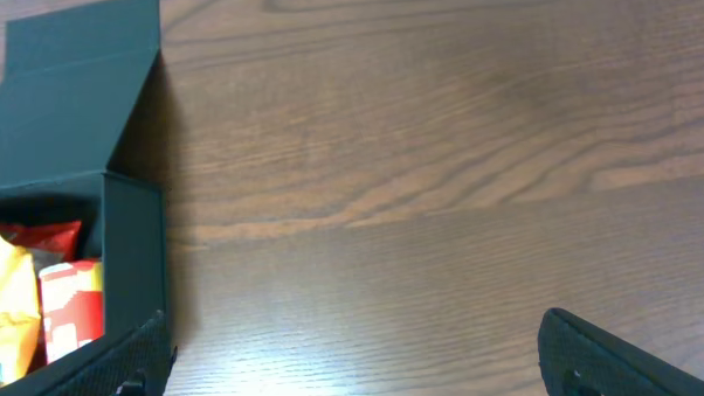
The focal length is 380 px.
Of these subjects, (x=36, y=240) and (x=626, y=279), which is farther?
(x=36, y=240)

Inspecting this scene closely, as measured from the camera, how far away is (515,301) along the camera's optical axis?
13.06 inches

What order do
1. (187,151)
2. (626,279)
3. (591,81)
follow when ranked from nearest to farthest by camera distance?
(626,279), (591,81), (187,151)

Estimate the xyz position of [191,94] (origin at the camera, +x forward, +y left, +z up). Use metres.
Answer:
(0.410, 0.174, 0.113)

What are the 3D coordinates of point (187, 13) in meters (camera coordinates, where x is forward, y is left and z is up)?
(0.429, 0.187, 0.211)

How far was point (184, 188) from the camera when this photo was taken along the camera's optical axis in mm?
392

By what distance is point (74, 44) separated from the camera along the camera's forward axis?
442 millimetres

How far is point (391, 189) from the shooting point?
363mm

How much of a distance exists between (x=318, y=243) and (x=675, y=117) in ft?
1.130

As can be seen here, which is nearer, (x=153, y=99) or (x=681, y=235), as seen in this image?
(x=681, y=235)

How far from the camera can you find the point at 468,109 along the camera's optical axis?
1.205ft

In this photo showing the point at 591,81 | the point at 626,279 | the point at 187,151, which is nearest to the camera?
the point at 626,279

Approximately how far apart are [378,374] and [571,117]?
0.968ft

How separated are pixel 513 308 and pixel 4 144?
50.1cm

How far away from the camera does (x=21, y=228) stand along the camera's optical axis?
1.226 feet

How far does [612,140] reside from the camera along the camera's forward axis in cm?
34.4

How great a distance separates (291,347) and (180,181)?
20.3 centimetres

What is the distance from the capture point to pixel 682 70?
34.7 centimetres

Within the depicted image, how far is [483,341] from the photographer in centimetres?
33.0

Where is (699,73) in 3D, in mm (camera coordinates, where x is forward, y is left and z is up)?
(345, -316, 114)

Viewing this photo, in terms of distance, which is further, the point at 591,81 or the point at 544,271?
the point at 591,81

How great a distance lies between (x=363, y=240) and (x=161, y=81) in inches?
11.22

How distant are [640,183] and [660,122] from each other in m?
0.061
